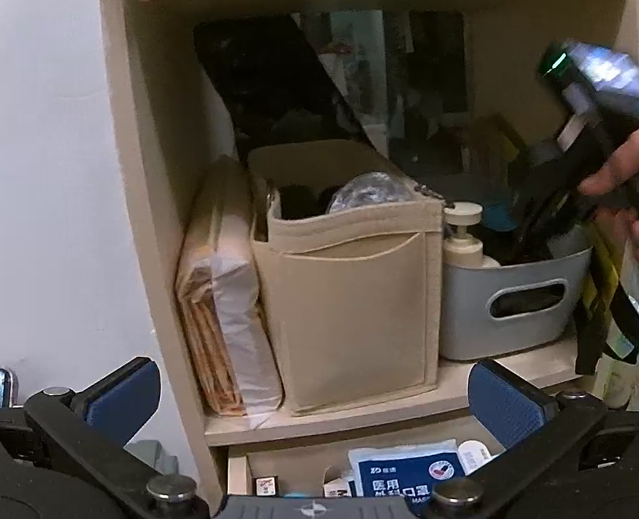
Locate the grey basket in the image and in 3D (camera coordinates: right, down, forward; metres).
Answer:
(509, 301), at (0.167, 0.038, 0.401)

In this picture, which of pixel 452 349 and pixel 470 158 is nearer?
pixel 452 349

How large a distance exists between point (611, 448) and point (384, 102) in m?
0.743

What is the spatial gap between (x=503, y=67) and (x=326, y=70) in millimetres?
308

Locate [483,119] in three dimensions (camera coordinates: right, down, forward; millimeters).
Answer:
(221, -188, 601)

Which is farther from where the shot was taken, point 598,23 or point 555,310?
point 555,310

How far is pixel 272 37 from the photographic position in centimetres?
72.2

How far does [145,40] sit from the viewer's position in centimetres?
31.1

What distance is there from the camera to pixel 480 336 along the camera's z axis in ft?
1.384

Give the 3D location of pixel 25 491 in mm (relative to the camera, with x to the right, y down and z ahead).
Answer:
(-43, 34, 55)

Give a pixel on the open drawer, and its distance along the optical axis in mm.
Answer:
(239, 472), 390 mm

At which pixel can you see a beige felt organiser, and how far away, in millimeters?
(342, 301), 354 millimeters

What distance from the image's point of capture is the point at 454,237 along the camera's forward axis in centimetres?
42.6

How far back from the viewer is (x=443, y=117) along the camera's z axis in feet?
2.408

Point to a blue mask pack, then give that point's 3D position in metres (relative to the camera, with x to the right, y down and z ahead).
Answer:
(401, 475), at (0.072, 0.190, 0.388)

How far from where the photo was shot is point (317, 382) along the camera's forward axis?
38.1cm

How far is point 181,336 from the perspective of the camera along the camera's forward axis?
355 millimetres

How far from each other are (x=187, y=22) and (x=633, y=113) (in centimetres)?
50.7

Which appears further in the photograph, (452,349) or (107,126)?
(452,349)

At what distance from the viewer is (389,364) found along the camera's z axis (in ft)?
1.276

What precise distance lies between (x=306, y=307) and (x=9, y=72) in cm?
27.5
